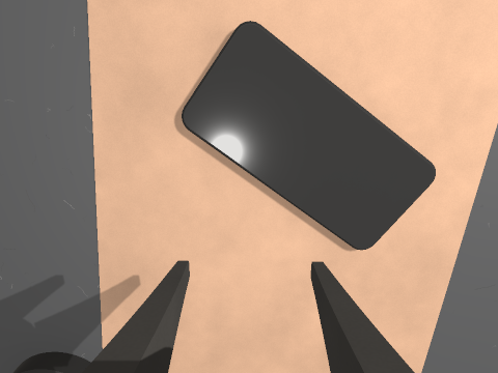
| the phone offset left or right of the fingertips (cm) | right: 3.5 |
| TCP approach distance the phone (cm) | 10.4 |
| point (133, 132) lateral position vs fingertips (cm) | left: 7.8 |
